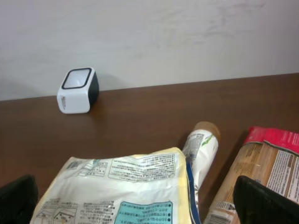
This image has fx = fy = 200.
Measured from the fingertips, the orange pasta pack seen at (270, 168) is twenty-five centimetres away.
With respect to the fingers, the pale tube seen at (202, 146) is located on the right.
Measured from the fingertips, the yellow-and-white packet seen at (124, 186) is sixteen centimetres away.
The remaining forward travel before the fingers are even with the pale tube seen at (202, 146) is seventeen centimetres.
